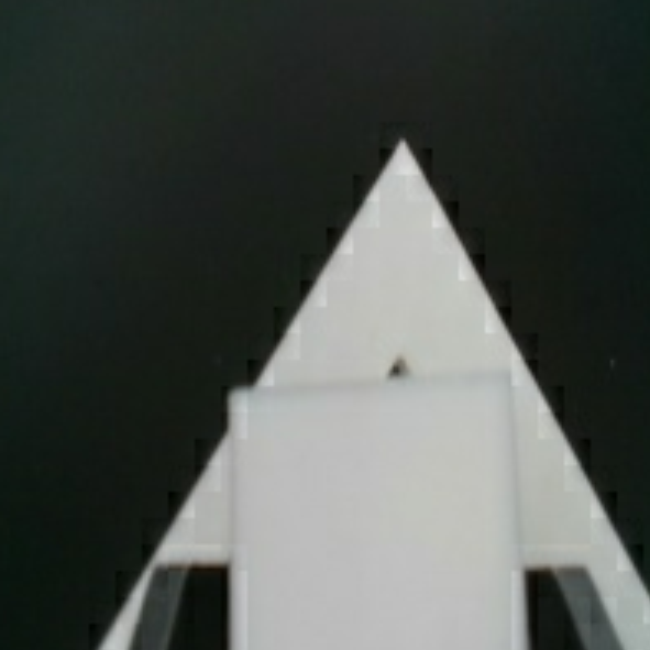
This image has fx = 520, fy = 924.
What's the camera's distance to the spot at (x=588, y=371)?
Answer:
About 150 mm
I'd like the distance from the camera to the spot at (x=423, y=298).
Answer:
About 122 mm
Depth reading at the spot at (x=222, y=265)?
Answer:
About 153 mm
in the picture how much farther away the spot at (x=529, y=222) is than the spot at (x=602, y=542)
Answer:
About 30 mm
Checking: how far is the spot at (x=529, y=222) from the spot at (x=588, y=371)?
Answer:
About 30 mm
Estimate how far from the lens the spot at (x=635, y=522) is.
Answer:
About 150 mm
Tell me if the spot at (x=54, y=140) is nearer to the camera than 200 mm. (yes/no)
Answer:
Yes
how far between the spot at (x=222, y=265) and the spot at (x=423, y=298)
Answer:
About 62 mm
